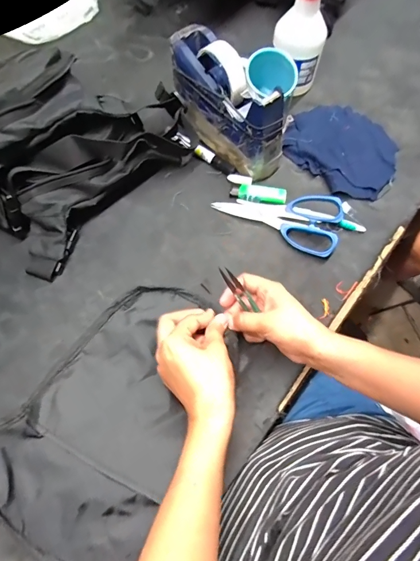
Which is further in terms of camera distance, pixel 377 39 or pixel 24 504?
pixel 377 39

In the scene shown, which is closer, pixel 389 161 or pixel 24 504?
pixel 24 504

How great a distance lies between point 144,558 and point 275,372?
221 mm

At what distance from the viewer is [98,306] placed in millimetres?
439

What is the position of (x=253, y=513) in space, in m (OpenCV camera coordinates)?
(0.042, 0.220, 0.324)

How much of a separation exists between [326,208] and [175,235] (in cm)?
21.3

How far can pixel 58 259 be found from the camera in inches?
17.58

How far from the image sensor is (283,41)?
531 mm

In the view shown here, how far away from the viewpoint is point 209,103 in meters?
0.476

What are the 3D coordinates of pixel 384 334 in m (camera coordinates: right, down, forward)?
(0.671, 0.208, 1.313)

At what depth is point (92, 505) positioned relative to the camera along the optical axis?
0.309 m

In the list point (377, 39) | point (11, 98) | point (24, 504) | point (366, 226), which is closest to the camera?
point (24, 504)

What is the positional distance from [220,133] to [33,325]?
14.37 inches

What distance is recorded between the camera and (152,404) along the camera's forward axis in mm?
359

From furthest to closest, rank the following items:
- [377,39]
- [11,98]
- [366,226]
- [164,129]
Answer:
[377,39]
[164,129]
[366,226]
[11,98]

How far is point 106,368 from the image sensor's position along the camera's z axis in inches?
14.55

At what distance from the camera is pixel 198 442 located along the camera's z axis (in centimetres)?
28.8

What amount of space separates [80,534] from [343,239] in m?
0.445

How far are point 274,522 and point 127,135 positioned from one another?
482 millimetres

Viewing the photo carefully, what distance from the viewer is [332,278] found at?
1.476 feet

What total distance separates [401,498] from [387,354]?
0.143 meters

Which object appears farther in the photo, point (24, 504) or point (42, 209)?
point (42, 209)

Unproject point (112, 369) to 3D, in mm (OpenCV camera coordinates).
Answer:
(-105, 96, 370)
